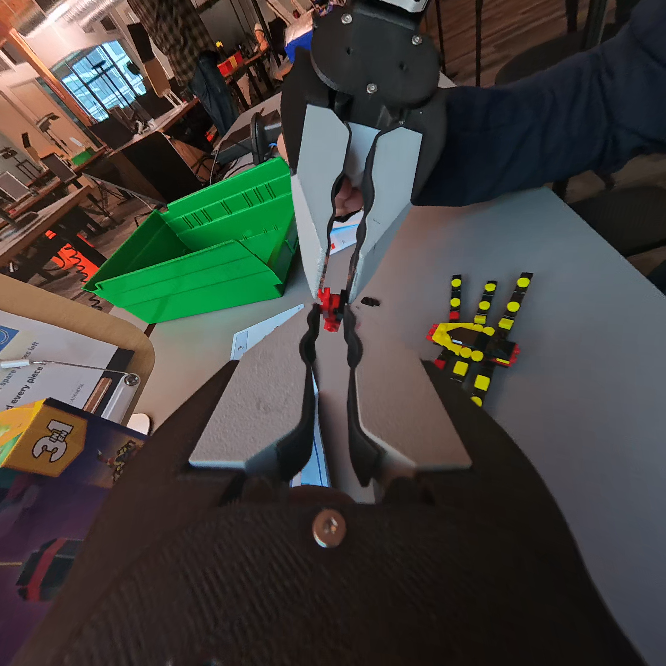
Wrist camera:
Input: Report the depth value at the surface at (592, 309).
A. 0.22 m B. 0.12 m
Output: A
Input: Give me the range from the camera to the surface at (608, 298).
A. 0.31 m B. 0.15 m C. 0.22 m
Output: C
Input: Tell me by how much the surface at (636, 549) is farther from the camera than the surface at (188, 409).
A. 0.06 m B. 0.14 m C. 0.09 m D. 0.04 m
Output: A
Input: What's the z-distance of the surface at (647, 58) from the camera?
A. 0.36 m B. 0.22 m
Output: B
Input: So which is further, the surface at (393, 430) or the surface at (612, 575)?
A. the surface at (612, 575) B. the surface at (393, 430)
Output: A
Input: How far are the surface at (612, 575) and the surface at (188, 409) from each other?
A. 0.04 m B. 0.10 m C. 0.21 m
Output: C
